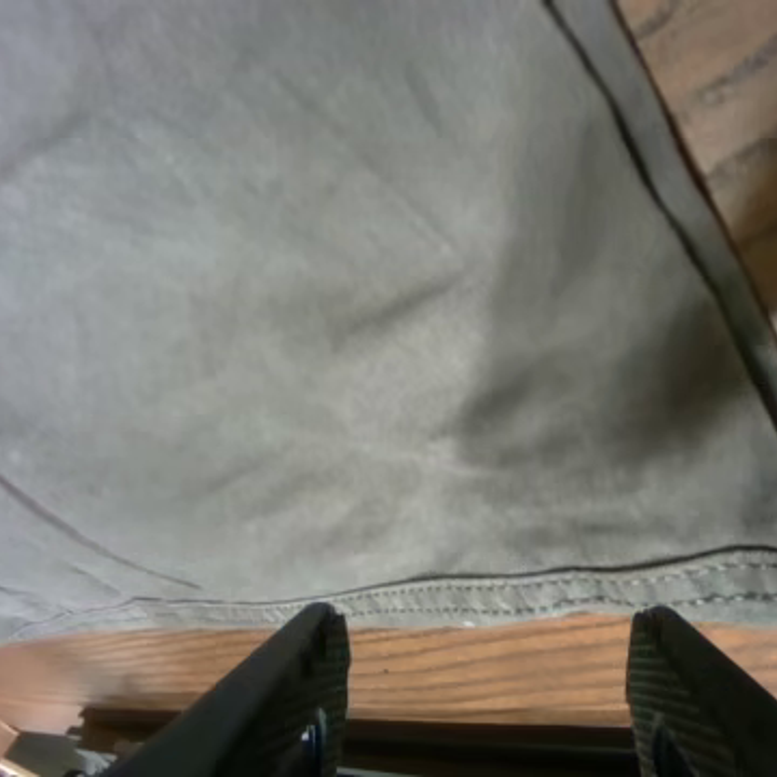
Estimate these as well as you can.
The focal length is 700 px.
Operator: how far the stitched hem at (555,588) from gripper fingers
1: 2.6 inches
2: 1.2 inches
Robot: 1: 2.6 inches
